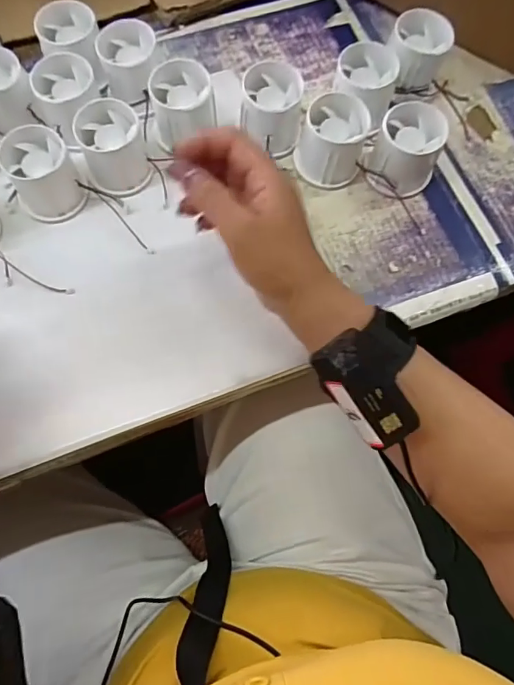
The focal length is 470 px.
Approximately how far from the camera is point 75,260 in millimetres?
385

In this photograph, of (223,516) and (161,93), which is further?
(223,516)

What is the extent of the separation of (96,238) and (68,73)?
0.142 m

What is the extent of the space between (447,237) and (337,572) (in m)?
0.303

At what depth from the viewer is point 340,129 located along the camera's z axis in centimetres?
39.8

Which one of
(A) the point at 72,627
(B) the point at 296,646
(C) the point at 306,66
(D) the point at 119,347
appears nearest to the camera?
(B) the point at 296,646

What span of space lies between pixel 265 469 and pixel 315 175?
271 mm

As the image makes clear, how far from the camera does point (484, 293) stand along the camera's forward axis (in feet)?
1.299

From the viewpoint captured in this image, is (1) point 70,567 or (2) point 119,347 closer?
(2) point 119,347

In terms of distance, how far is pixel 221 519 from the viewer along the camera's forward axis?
45.8cm

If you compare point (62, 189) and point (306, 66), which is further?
point (306, 66)

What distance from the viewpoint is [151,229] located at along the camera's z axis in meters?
0.396

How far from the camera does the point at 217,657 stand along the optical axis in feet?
1.023

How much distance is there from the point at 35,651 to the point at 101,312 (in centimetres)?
31.7

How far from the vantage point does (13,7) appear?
491 mm

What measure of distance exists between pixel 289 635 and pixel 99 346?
0.264 m

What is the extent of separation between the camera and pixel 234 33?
476mm

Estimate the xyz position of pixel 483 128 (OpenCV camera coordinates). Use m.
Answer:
(0.208, -0.195, 0.451)

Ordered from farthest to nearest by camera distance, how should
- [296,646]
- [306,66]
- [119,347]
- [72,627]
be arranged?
1. [306,66]
2. [72,627]
3. [119,347]
4. [296,646]

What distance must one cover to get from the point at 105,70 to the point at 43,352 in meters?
0.245

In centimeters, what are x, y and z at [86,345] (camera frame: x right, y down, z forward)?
(-13.7, 0.3, 37.1)

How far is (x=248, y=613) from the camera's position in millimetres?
348

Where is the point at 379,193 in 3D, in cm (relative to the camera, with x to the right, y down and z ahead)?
(10.7, -12.9, 42.3)
